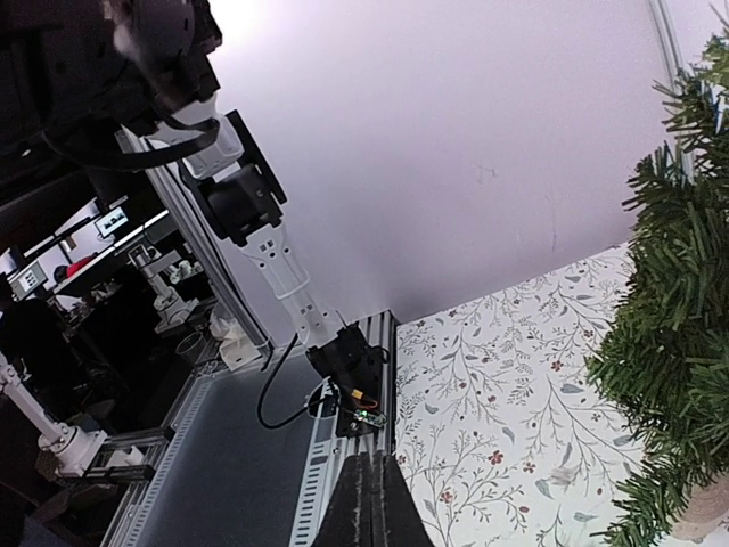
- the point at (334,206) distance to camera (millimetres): 722
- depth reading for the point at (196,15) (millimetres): 154
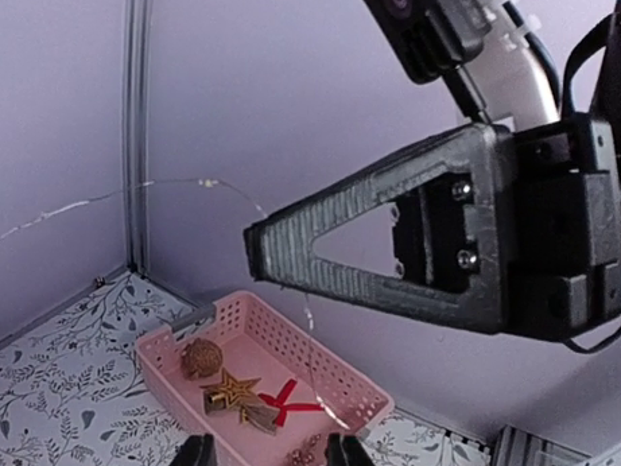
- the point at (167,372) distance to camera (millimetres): 628
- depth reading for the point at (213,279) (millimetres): 798
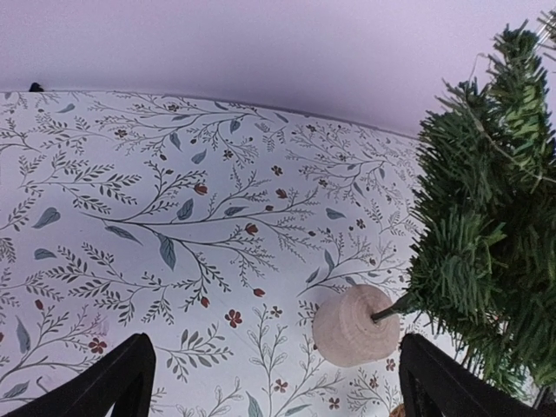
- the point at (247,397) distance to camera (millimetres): 223
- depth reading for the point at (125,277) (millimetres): 241
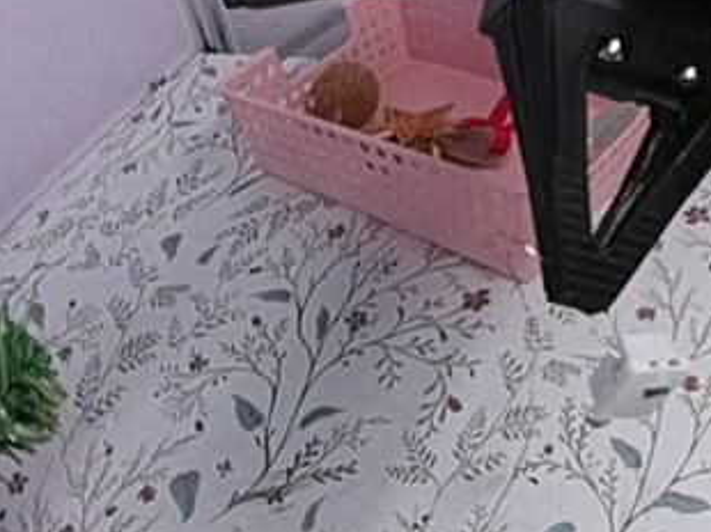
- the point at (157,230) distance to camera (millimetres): 613
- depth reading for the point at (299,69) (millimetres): 636
